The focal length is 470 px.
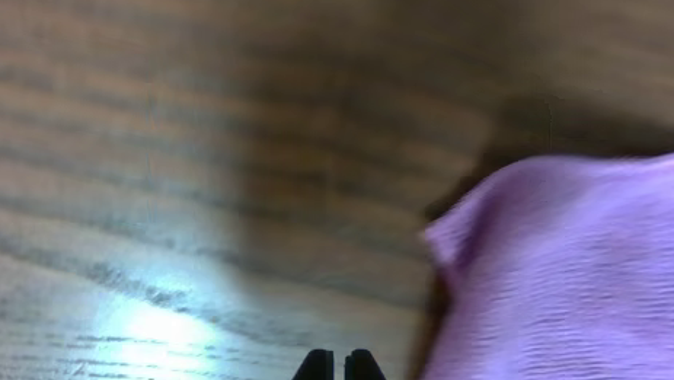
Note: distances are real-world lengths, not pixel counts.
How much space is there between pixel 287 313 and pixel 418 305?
0.129 ft

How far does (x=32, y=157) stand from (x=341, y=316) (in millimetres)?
95

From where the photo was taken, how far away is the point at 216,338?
0.136 metres

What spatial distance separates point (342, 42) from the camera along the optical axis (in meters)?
0.130

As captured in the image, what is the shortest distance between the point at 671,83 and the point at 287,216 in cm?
12.1

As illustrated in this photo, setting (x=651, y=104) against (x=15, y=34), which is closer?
(x=15, y=34)

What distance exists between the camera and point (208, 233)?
0.432 ft

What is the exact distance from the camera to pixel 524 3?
0.440ft

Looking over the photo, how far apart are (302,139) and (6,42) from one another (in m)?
0.079

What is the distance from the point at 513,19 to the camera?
0.134m

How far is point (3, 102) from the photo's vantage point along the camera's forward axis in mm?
122

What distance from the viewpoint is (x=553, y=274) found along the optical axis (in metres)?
0.142

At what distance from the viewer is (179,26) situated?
124 millimetres

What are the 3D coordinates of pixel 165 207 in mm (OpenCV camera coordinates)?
(-47, 5, 130)

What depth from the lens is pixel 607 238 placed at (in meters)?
0.142

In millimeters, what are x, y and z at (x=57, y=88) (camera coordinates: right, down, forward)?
(-73, -26, 123)

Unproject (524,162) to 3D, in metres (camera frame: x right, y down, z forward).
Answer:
(0.055, -0.008, 0.138)

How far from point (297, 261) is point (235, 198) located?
0.025m
